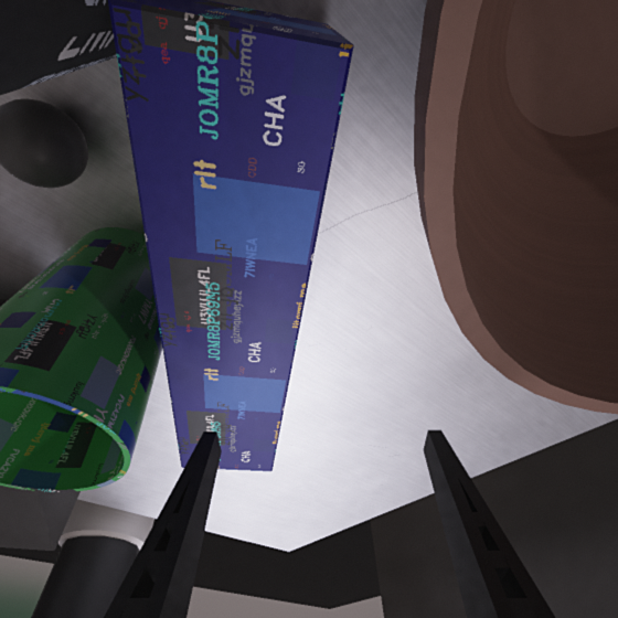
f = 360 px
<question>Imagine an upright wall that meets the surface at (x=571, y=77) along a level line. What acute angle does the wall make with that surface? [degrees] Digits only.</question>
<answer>90</answer>
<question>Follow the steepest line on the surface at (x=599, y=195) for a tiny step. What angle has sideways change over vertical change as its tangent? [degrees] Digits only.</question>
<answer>37</answer>
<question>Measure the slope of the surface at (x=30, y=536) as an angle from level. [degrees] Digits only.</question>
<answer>0</answer>
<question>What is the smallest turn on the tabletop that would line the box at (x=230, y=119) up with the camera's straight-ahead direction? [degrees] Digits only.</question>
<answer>11</answer>
